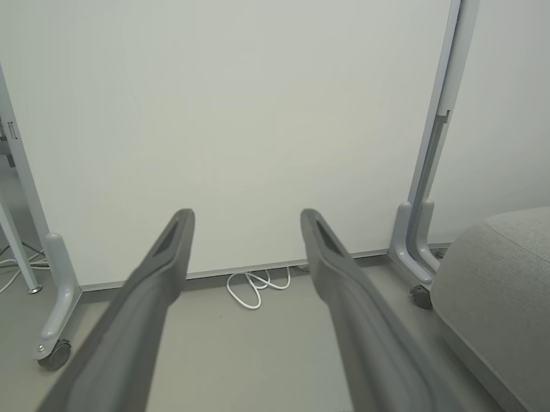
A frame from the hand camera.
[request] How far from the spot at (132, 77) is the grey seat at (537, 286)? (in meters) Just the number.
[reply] 0.804
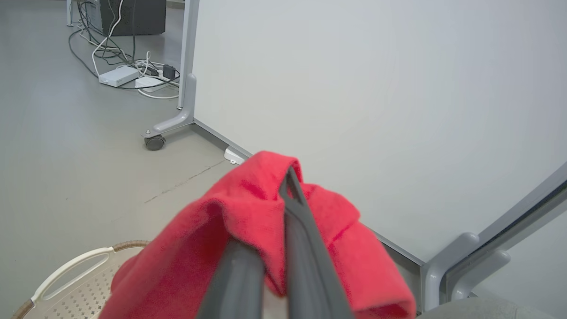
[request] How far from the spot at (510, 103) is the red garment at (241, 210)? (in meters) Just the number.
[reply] 0.599
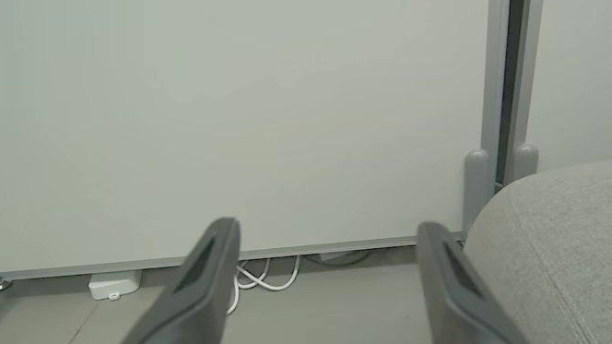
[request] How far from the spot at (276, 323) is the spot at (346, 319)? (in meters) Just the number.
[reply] 0.123
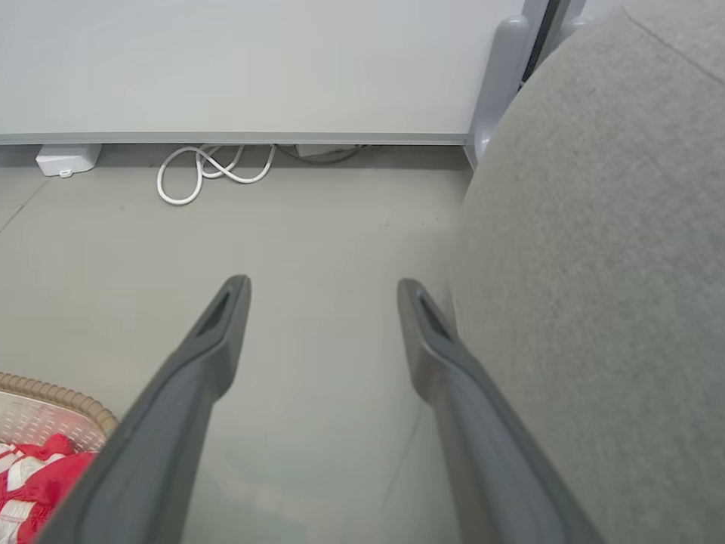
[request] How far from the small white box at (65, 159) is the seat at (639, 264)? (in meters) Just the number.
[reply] 0.800
